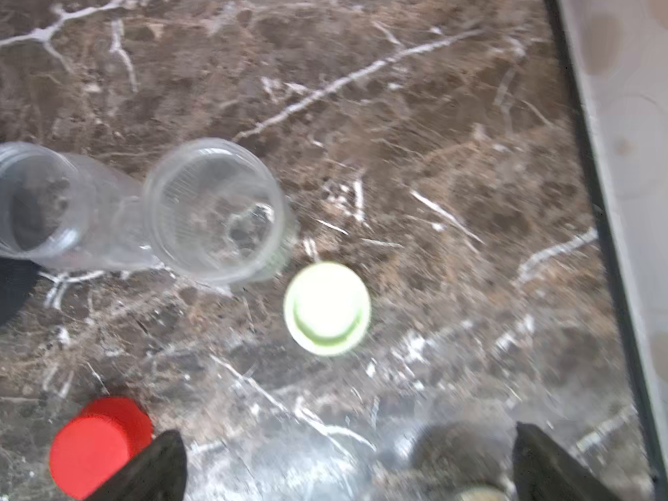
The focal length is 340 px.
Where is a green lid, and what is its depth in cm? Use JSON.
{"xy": [326, 298], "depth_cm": 31.5}
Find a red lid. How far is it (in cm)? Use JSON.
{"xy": [95, 444], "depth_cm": 27.5}
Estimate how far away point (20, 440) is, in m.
0.299
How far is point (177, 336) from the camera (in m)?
0.313
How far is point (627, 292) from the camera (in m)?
0.391
